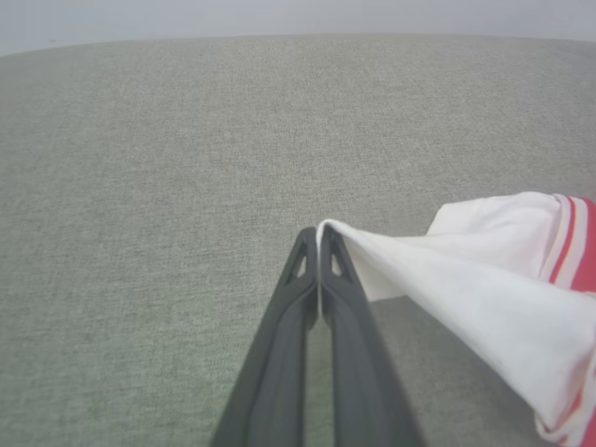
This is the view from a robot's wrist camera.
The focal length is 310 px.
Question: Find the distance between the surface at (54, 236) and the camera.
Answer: 0.17m.

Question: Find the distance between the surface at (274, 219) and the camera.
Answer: 0.17m.

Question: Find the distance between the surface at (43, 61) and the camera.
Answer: 0.31m.

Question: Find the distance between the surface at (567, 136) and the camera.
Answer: 0.20m.

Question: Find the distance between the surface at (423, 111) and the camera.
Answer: 0.22m.

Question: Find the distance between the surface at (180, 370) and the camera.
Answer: 0.13m.

